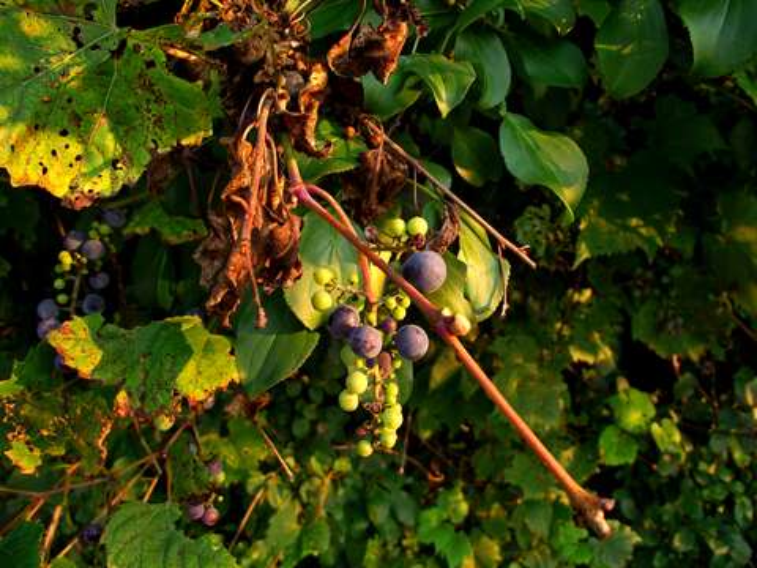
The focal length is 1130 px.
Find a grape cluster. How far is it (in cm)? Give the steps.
Location: (380, 330)
Endpoints: (361, 453), (396, 220)
Size in the image = sqrt((396 - 361)^2 + (453 - 220)^2) = 236 px
True size: about 8.6 cm
Distance from the camera = focal length * true size / size in the image = 1130 * 8.6 / 236 = 41.2 cm
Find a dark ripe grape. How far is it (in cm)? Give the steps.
Location: (425, 270)
Endpoints: (406, 261), (443, 280)
Size in the image = sqrt((443 - 406)^2 + (280 - 261)^2) = 42 px
True size: about 1.4 cm
Distance from the camera = focal length * true size / size in the image = 1130 * 1.4 / 42 = 37.7 cm
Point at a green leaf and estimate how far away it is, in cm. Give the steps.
Location: (149, 357)
Endpoints: (49, 341), (235, 369)
Size in the image = sqrt((235 - 49)^2 + (369 - 341)^2) = 188 px
True size: about 8.0 cm
Distance from the camera = focal length * true size / size in the image = 1130 * 8.0 / 188 = 48.1 cm
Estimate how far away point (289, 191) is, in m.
0.409
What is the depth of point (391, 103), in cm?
44.7
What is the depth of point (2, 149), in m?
0.427
